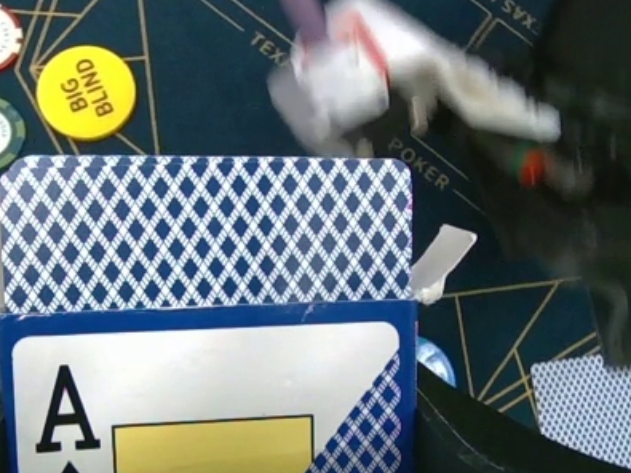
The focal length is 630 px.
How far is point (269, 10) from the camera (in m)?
0.342
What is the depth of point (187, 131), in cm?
32.9
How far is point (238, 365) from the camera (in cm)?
9.5
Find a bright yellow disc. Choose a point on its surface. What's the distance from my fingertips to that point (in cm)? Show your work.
Where the fingertips would meet: pixel (227, 349), depth: about 14.9 cm
Bright yellow disc: pixel (85, 85), depth: about 32.3 cm
Ahead = object depth - fingertip depth = 32.3 - 14.9 = 17.4 cm
Right of the fingertips: about -8.2 cm
Down from the fingertips: about -11.4 cm
Total distance = sqrt(ahead^2 + right^2 + down^2) = sqrt(17.4^2 + (-8.2)^2 + (-11.4)^2) = 22.4 cm
